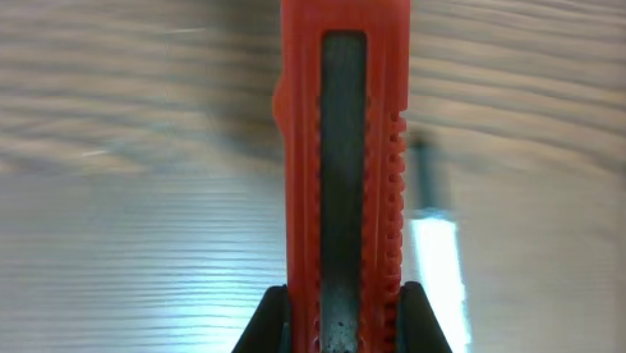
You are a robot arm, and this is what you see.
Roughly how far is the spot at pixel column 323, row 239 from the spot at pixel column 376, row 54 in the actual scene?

1.4 inches

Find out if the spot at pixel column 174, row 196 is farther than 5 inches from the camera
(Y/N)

Y

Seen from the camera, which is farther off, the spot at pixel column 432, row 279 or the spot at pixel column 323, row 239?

The spot at pixel column 432, row 279

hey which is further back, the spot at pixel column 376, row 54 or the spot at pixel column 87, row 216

The spot at pixel column 87, row 216

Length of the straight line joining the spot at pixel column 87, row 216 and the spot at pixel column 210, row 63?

3.8 inches

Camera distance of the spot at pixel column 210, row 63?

8.1 inches

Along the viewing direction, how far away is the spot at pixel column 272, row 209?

8.5 inches

